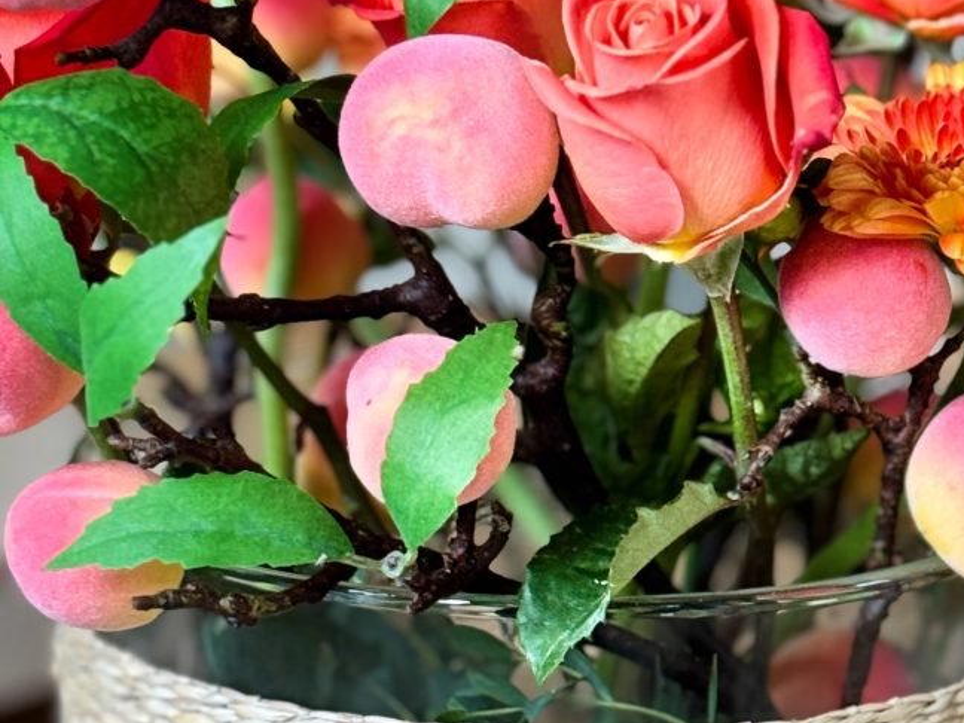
* **the spot at pixel column 671, row 705 distance to camera:** 517 mm
* **the spot at pixel column 621, row 691 vs the coral rose seen at column 688, row 90 nearer:** the coral rose seen at column 688, row 90
* **depth reading for the pink peach seen at column 448, row 134:** 447 mm
* **camera-to-spot at pixel column 799, row 52 distance:** 444 mm
* **the spot at pixel column 643, row 469 range from camera:** 538 mm
